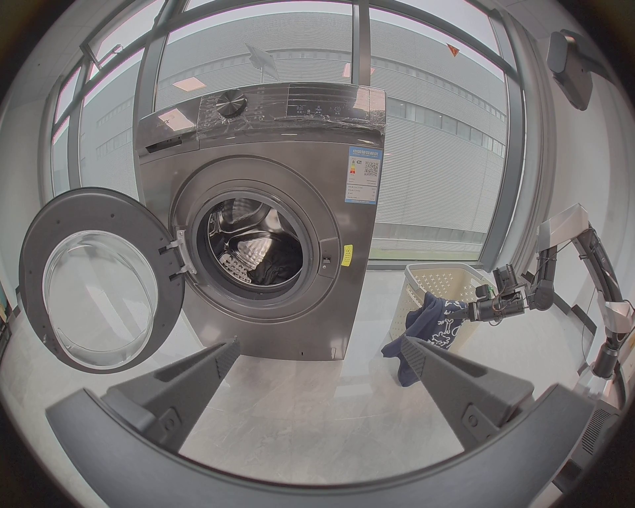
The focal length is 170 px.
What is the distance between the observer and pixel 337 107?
252 millimetres

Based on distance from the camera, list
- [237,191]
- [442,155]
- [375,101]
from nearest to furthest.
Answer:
[375,101]
[237,191]
[442,155]

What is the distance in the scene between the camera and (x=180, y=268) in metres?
0.38

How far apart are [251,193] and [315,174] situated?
0.448 ft

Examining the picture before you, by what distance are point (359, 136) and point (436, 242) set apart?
138.2cm

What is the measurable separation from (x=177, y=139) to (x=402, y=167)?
3.983 ft

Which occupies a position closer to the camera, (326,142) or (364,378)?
(326,142)

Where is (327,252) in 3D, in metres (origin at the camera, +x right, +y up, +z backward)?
(0.025, 0.001, -0.399)

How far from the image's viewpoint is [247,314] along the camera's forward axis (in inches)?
19.37

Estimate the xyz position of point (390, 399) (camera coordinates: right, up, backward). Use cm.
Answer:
(25.9, -51.8, -46.4)

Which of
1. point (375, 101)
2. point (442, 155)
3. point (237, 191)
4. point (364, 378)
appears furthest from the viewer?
point (442, 155)

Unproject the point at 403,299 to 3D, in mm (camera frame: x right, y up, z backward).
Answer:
(337, -181, -612)

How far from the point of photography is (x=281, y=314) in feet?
1.60

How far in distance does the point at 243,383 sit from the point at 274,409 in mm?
149

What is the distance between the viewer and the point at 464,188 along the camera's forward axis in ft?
3.52

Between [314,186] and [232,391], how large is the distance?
2.314ft

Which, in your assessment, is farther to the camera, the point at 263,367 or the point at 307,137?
the point at 263,367

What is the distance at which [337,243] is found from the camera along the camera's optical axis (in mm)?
387

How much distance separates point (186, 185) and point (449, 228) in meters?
1.69

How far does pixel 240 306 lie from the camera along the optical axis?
48.0cm

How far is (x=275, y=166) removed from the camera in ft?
1.02

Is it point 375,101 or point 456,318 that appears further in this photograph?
point 456,318

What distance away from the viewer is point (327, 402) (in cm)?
46.8
